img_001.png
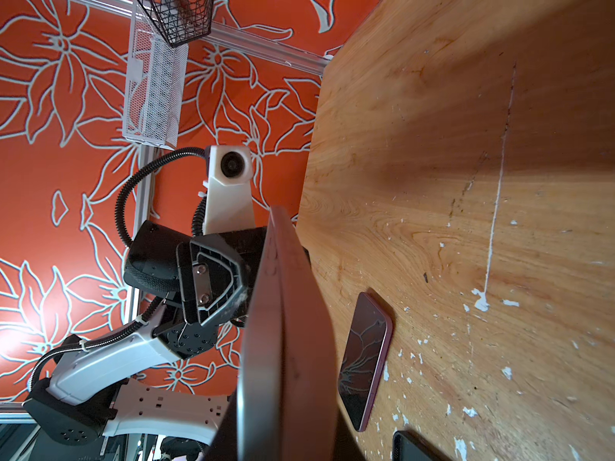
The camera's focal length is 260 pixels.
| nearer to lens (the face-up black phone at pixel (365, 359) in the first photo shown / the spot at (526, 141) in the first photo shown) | The spot at (526, 141) in the first photo shown. |
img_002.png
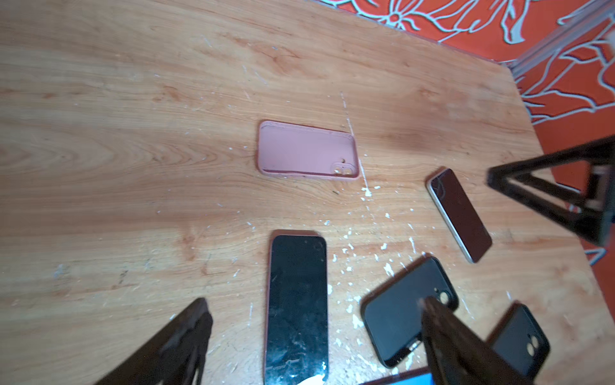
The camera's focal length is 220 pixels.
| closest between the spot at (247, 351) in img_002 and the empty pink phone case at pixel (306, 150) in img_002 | The spot at (247, 351) in img_002. |
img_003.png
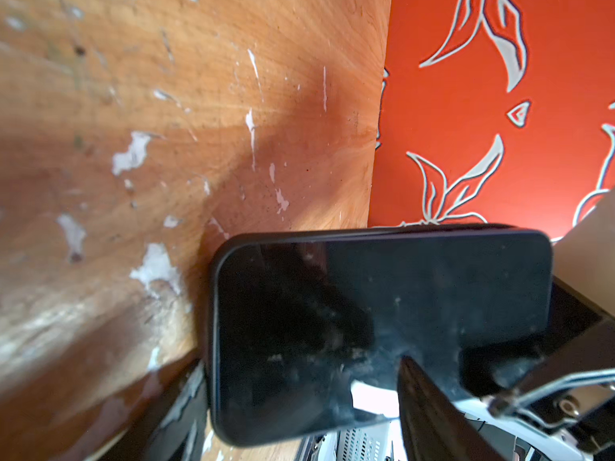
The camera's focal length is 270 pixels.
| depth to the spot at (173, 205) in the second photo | 24.0 centimeters. |
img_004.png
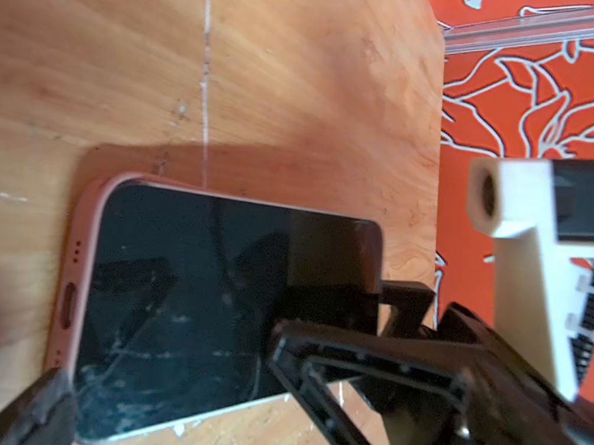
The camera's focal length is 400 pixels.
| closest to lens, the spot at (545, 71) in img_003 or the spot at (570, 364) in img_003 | The spot at (570, 364) in img_003. |
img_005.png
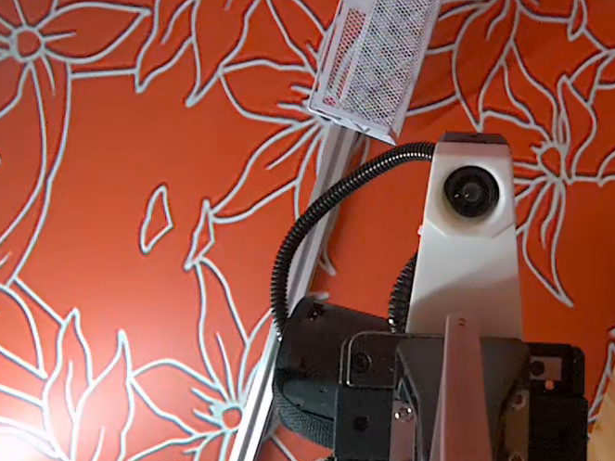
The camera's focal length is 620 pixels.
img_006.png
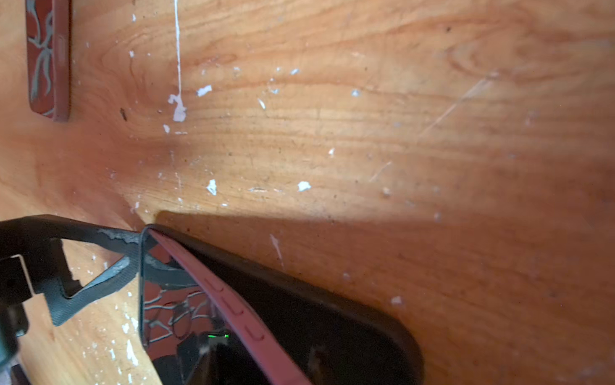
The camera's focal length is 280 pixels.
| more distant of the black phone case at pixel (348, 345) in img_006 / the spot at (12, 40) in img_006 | The spot at (12, 40) in img_006. |
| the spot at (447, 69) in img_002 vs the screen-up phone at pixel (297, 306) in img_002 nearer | The screen-up phone at pixel (297, 306) in img_002. |
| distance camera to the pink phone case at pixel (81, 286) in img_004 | 11.0 centimeters. |
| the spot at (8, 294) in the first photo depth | 60.4 centimeters. |
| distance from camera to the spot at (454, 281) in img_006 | 8.7 centimeters. |
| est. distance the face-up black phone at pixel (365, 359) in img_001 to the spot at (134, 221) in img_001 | 65.4 centimeters. |
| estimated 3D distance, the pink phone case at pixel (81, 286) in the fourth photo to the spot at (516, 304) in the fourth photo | 17.3 centimeters. |
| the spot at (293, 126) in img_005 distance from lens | 84.9 centimeters. |
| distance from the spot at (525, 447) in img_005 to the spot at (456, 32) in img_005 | 66.7 centimeters. |
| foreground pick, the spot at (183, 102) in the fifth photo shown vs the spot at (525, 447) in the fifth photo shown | The spot at (525, 447) in the fifth photo shown. |
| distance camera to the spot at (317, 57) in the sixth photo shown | 10.3 centimeters. |
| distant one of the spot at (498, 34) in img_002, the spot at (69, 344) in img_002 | The spot at (498, 34) in img_002. |
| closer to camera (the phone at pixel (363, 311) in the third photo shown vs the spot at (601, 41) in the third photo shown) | The phone at pixel (363, 311) in the third photo shown. |
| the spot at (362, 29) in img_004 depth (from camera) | 31.5 centimeters. |
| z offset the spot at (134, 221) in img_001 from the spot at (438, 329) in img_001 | 41.0 centimeters. |
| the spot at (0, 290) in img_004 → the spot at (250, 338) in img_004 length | 9.2 centimeters. |
